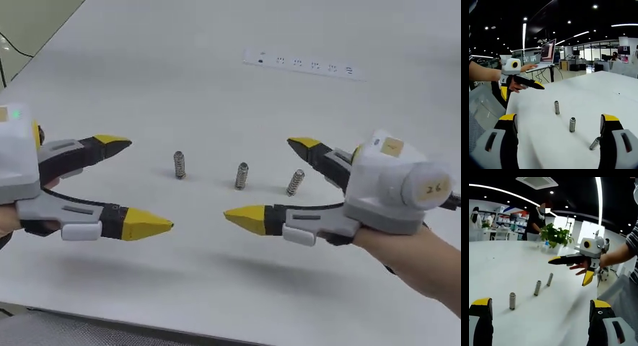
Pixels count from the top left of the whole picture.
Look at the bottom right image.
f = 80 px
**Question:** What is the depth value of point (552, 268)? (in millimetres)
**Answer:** Approximately 532 millimeters.

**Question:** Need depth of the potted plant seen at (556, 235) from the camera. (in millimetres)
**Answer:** Approximately 892 millimeters.

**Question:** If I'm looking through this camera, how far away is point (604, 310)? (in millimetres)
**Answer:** Approximately 72 millimeters.

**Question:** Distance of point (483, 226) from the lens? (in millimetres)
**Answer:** Approximately 2187 millimeters.

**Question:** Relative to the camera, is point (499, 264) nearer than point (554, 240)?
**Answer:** Yes.

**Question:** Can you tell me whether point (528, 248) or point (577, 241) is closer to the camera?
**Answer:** Point (528, 248).

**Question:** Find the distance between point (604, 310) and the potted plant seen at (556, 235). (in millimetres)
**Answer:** Approximately 888 millimeters.

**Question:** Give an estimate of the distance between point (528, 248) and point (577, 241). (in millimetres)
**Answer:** Approximately 4573 millimeters.

